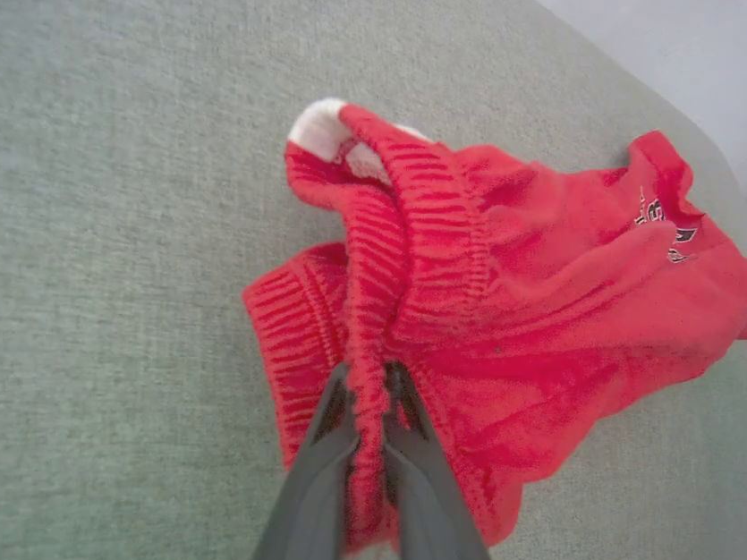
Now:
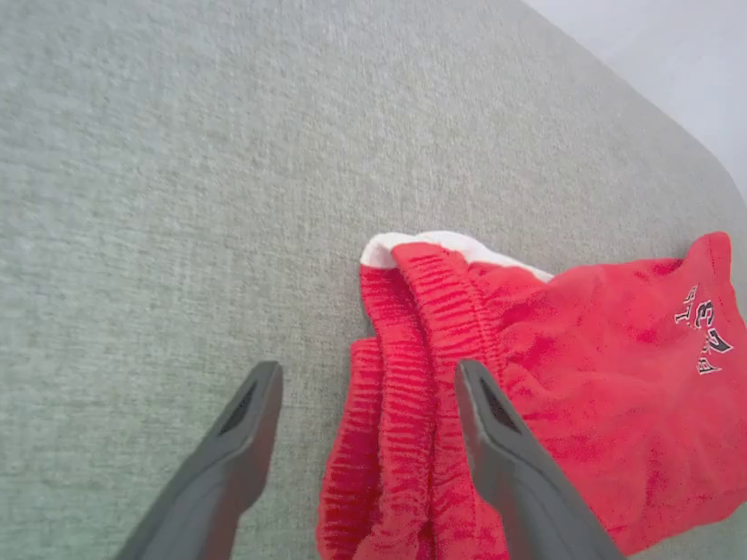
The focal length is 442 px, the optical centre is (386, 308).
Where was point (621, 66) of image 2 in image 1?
[614, 44]
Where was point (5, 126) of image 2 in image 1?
out of view
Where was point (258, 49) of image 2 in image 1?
[225, 77]
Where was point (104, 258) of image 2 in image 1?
[63, 337]
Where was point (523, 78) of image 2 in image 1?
[513, 79]
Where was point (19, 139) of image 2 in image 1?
out of view
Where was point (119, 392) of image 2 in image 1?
[89, 479]
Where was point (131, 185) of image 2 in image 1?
[88, 250]
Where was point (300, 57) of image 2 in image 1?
[270, 81]
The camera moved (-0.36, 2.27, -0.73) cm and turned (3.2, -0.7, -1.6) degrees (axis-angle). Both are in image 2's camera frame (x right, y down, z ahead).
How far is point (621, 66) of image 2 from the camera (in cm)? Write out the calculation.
Same point in image 1: (614, 44)
Lens distortion: small
Without the rotation = (614, 44) rotated by (-3.2, 0.7, 1.6) degrees = (621, 81)
Disparity in y = 81 - 66 = 15 px
Pixels from centre = 81 - 308 = -227 px
Depth = (focal length * move down - pixels from centre * move ahead) / disparity = (442 * 2.27 - (-227) * (-0.73)) / 15 = (1003.34 - 165.71) / 15 = 837.63 / 15 = 55.8 cm
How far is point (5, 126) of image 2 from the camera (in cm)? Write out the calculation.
Same point in image 1: out of view, so can't triangulate
Depth by eye ~ 10.4 cm
